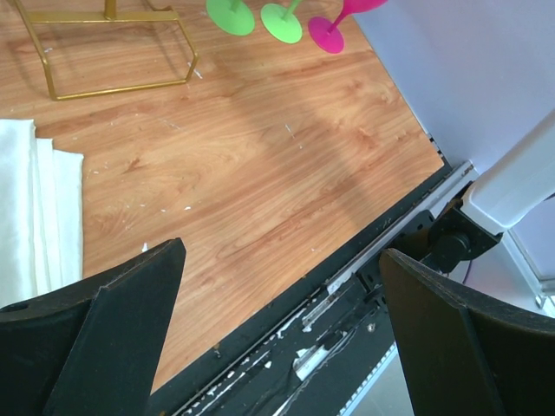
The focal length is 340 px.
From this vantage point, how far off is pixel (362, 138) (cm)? 54.7
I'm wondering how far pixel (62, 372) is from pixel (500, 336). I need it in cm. 9.0
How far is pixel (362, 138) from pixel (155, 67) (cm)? 32.0
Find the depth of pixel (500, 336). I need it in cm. 6.7
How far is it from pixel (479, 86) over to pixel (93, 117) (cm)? 63.0
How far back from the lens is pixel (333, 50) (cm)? 58.1
